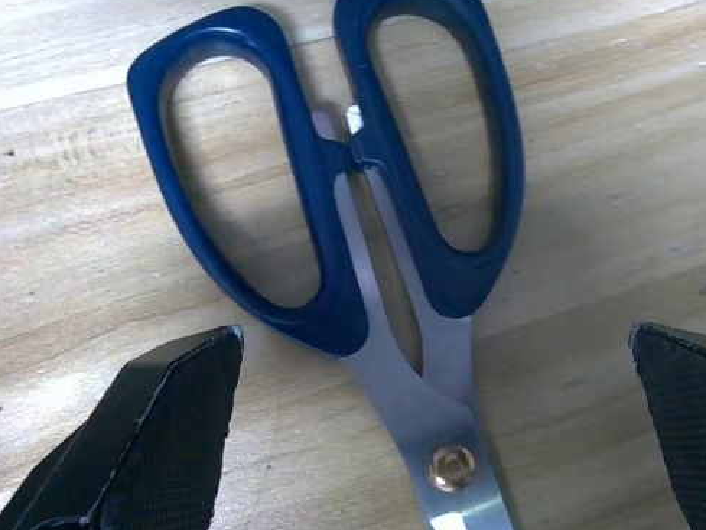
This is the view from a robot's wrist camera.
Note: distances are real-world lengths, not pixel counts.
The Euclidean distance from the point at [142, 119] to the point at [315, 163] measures 0.040 m.
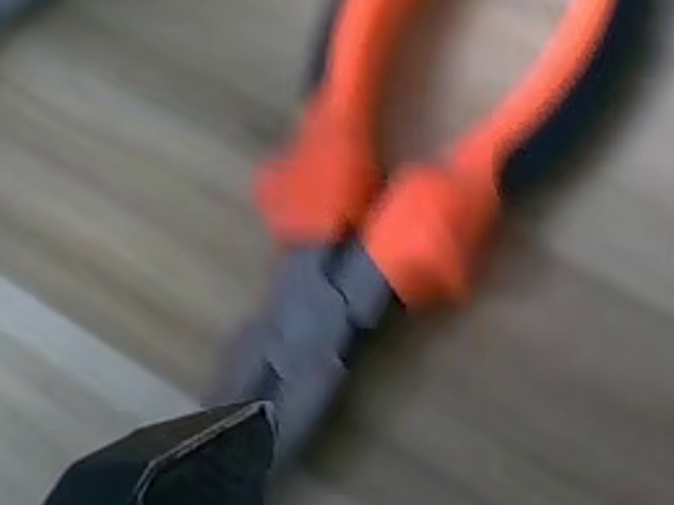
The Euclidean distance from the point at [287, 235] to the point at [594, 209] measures 0.057 m.
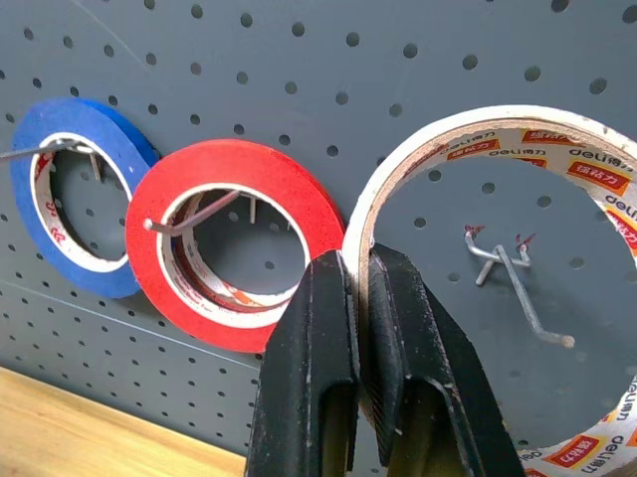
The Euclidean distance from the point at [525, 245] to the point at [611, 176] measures 0.102 m.
